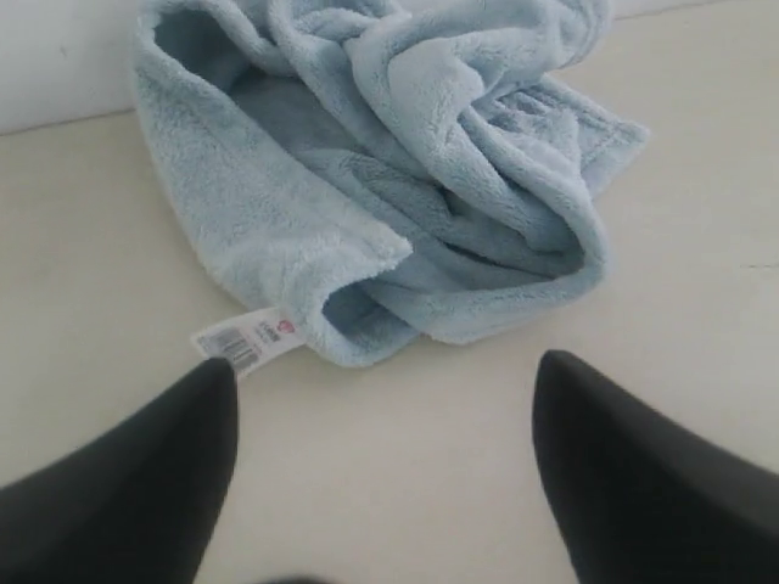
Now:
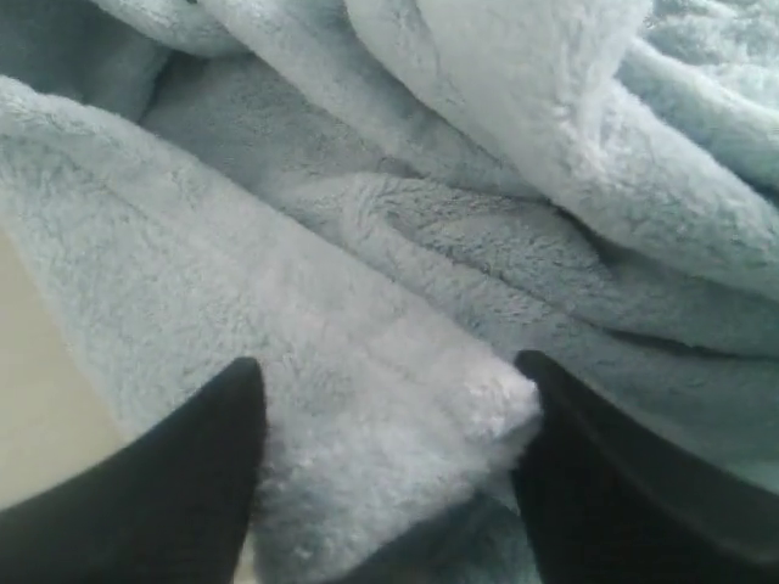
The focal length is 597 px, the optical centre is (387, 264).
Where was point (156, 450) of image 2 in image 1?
on the gripper
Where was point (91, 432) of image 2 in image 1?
[180, 253]
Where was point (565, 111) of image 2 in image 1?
[432, 127]
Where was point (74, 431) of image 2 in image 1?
[170, 251]
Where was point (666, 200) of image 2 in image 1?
[464, 170]
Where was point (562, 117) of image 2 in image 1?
[431, 129]
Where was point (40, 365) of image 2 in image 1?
[150, 218]
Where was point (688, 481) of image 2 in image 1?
on the gripper
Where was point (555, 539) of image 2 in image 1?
on the gripper
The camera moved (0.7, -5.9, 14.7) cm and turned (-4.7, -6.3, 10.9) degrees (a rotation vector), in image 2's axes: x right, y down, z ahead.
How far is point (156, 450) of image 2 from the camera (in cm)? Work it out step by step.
Same point in image 1: it moves with the camera, so can't triangulate
Depth by eye ≈ 7.9 cm
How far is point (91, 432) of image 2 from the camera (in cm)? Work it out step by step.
Same point in image 1: (180, 253)
Lens distortion: small
Corrected for the turn = (180, 253) rotated by (4.7, 6.3, -10.9) degrees = (247, 237)
Disparity in y = 237 - 432 = -195 px
Pixels from centre = 237 - 264 = -27 px
Depth = (focal length · move down - pixels from centre · move ahead) / disparity = (597 · (-5.9) - (-27) · 14.7) / (-195) = (-3522.3 - (-396.9)) / (-195) = -3125.4 / (-195) = 16.0 cm
